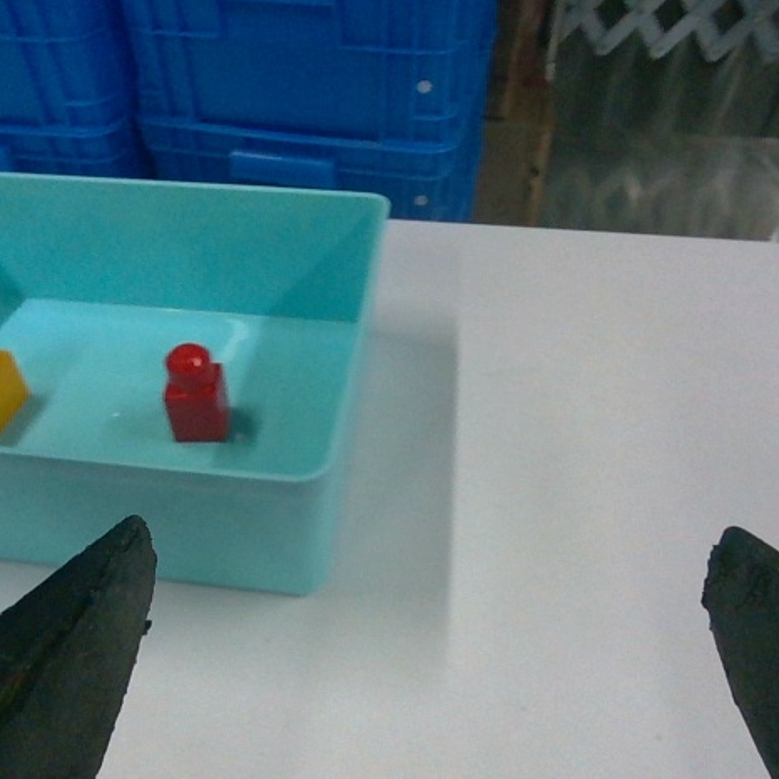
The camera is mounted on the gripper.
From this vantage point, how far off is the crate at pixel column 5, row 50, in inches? Approximately 23.2 in.
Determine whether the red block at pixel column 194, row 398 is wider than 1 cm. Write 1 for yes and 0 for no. 1
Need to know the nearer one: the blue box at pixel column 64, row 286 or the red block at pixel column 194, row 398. That would be the red block.
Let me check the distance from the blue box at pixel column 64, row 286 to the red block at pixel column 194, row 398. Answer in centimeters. roughly 19.2 cm
